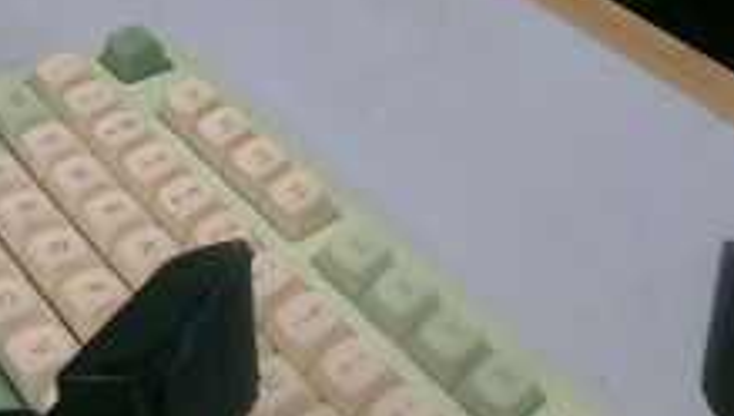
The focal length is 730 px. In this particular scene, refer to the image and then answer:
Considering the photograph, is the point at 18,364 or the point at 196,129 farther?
the point at 196,129

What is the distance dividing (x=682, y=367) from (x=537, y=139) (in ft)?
0.43

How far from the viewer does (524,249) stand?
0.28m

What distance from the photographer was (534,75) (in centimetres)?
37.8

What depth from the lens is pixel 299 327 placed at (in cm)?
19.3

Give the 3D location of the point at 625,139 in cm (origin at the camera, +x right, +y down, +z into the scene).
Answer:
(12.5, -3.3, 34.8)

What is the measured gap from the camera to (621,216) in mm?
304

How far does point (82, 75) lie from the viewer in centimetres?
25.9

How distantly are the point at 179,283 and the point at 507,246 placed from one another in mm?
207

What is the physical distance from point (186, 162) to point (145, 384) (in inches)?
7.09

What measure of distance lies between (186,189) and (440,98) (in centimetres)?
15.9

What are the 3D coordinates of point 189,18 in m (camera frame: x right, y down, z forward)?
(-0.084, -0.090, 0.364)

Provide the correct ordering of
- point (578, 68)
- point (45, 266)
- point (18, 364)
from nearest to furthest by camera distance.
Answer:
point (18, 364) → point (45, 266) → point (578, 68)

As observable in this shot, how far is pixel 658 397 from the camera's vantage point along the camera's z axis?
9.28 inches

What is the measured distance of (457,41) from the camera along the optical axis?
1.281ft

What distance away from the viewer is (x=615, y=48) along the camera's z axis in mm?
449

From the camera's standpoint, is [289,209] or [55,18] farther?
[55,18]
